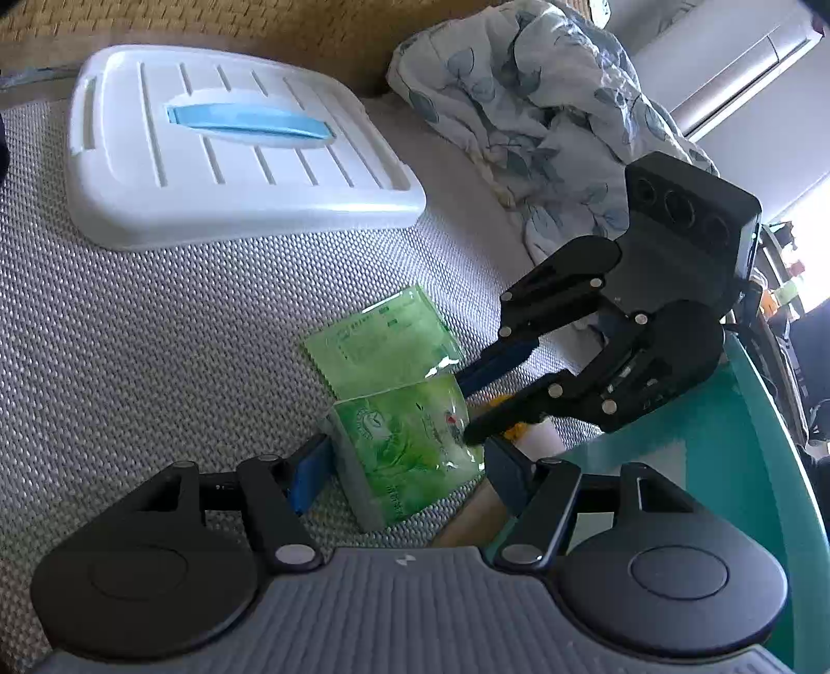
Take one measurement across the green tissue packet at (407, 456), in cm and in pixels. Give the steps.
Physical span ≈ 5.2 cm
Endpoints: (385, 392), (425, 507)
Span in the image = √((425 − 385)² + (507 − 392)²) = 122 px
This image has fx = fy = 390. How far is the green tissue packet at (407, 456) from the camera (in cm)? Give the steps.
Distance from the camera = focal length × physical span ÷ span in the image = 390 × 5.2 ÷ 122 = 16.6 cm
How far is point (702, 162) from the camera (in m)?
0.346
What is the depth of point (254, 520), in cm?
7.1
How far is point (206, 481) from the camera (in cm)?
8.8
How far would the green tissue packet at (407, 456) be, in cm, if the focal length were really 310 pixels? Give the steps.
Distance from the camera = focal length × physical span ÷ span in the image = 310 × 5.2 ÷ 122 = 13.2 cm
